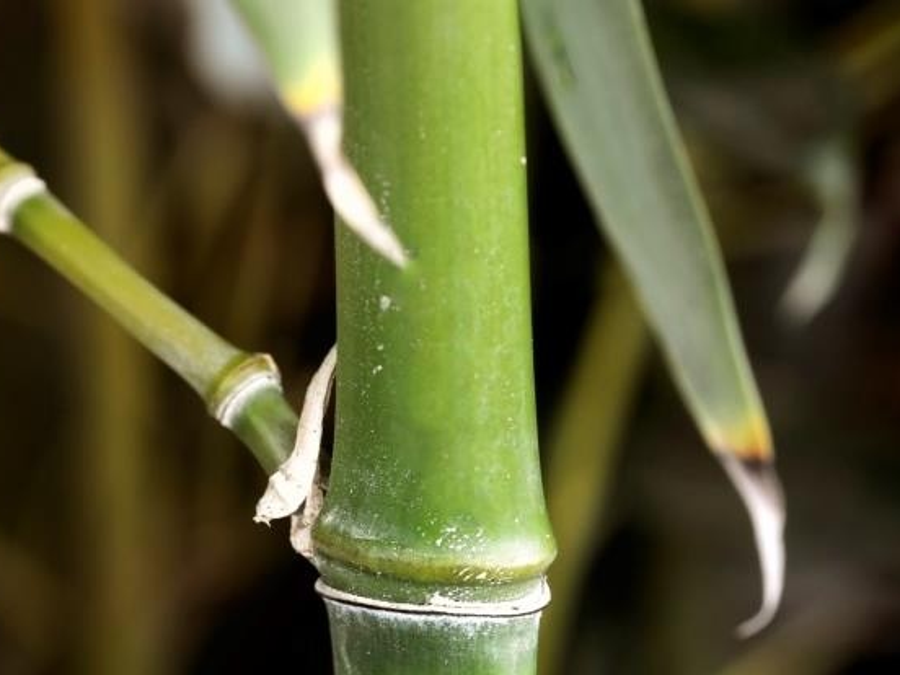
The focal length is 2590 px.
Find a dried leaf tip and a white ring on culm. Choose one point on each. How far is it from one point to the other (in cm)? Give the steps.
Dried leaf tip: pixel (763, 529), depth: about 30.1 cm
White ring on culm: pixel (445, 604), depth: about 27.5 cm
Gap across the image: about 4.1 cm
Depth gap = 30.1 - 27.5 = 2.6 cm
Total distance = sqrt(gap across the image^2 + depth gap^2) = sqrt(4.1^2 + 2.6^2) = 4.9 cm
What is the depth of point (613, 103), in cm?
30.8
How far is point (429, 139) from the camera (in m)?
0.259
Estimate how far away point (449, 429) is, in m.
0.267
